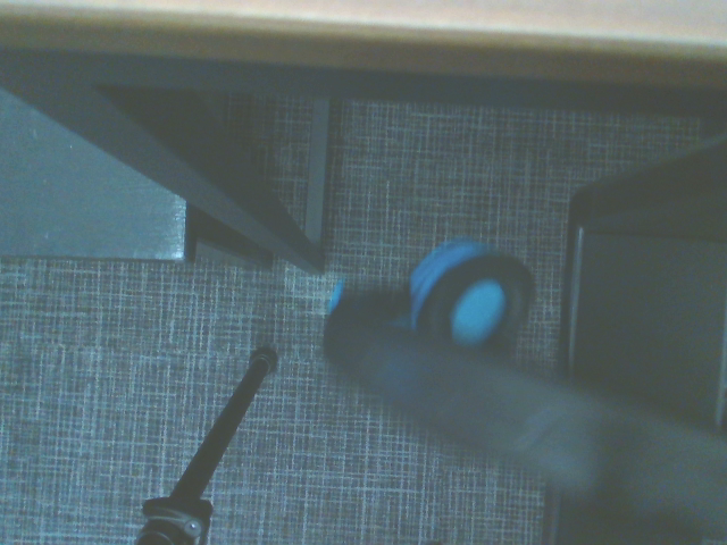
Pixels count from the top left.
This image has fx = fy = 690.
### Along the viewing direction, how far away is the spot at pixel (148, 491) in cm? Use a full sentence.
Judging by eye, the spot at pixel (148, 491) is 81.8cm from the camera.

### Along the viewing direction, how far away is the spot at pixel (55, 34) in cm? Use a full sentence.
Judging by eye, the spot at pixel (55, 34) is 8.6cm from the camera.

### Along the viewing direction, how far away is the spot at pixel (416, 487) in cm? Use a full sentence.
Judging by eye, the spot at pixel (416, 487) is 81.7cm from the camera.

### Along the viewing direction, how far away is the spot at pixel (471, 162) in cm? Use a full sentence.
Judging by eye, the spot at pixel (471, 162) is 83.8cm from the camera.

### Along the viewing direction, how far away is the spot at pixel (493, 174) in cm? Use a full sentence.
Judging by eye, the spot at pixel (493, 174) is 83.8cm from the camera.

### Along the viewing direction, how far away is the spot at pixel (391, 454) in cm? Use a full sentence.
Judging by eye, the spot at pixel (391, 454) is 81.7cm from the camera.

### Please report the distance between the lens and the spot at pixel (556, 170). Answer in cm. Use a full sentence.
From where the picture was taken, the spot at pixel (556, 170) is about 83.9cm away.

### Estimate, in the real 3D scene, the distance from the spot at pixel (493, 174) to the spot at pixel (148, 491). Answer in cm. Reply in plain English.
Straight-line distance, the spot at pixel (493, 174) to the spot at pixel (148, 491): 55.8cm.

